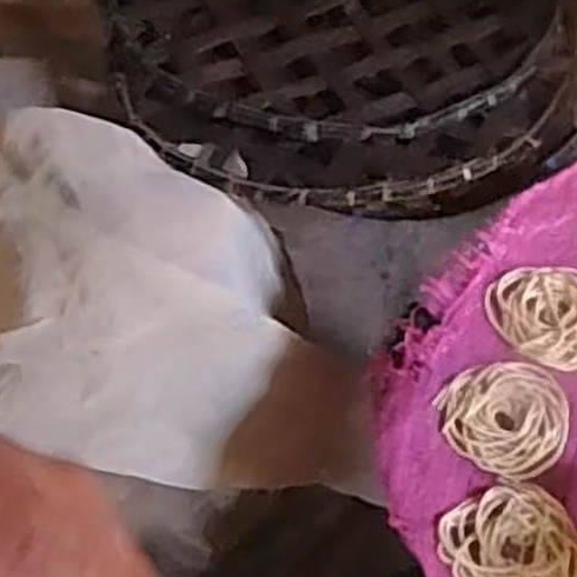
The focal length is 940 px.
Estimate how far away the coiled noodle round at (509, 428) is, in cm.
50.7
